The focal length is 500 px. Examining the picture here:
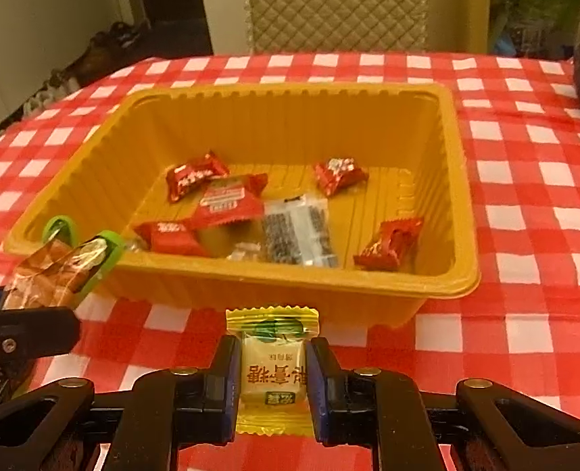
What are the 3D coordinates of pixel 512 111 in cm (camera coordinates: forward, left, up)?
(44.9, -21.8, 11.9)

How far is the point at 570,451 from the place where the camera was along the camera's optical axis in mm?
63

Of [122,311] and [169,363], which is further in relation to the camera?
[122,311]

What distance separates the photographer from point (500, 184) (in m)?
0.38

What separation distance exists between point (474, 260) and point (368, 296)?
59mm

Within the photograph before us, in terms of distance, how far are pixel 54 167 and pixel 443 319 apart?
1.315 feet

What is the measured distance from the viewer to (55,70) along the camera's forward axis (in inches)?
96.54

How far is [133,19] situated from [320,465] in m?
3.33

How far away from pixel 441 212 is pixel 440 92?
0.415ft

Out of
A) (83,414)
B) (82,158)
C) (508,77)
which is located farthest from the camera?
(508,77)

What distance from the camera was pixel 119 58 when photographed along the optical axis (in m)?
2.75

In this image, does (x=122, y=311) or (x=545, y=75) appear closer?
(x=122, y=311)

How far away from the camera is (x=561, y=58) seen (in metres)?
1.09

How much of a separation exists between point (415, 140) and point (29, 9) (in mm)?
2525

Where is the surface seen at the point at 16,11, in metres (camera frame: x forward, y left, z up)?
(2.081, 1.358, 1.118)

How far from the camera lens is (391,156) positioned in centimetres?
40.1

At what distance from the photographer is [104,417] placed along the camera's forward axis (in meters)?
0.09

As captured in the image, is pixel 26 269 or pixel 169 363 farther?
pixel 169 363

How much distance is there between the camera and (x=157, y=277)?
0.29 meters

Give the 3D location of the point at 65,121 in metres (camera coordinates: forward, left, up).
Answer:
(0.542, 0.263, 0.134)

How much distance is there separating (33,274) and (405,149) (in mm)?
298

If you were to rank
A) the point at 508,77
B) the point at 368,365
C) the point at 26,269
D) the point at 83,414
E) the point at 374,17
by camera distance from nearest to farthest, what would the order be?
the point at 83,414, the point at 26,269, the point at 368,365, the point at 508,77, the point at 374,17

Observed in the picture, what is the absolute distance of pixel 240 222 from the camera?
348 millimetres
